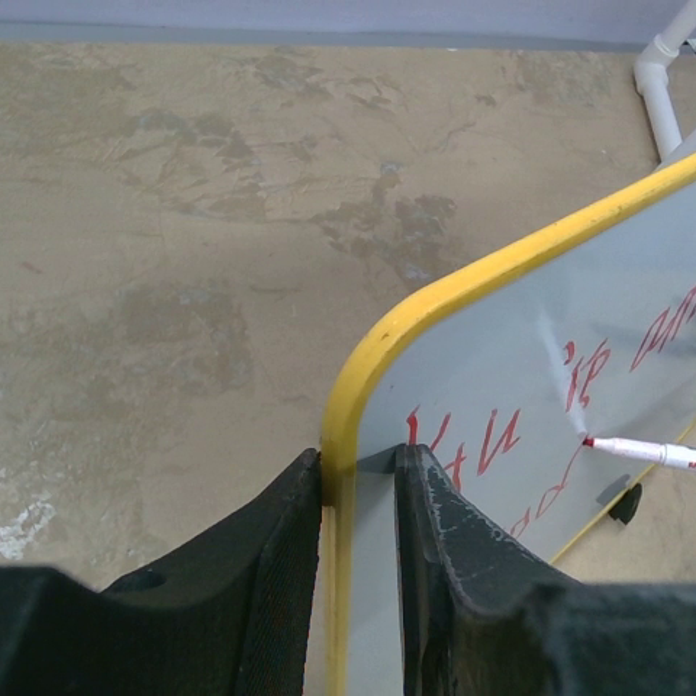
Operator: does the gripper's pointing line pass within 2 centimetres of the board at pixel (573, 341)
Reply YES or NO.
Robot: NO
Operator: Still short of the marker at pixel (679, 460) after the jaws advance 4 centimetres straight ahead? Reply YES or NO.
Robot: YES
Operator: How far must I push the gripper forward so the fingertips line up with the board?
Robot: 4.6 centimetres
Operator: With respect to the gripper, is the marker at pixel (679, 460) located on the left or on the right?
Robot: Right
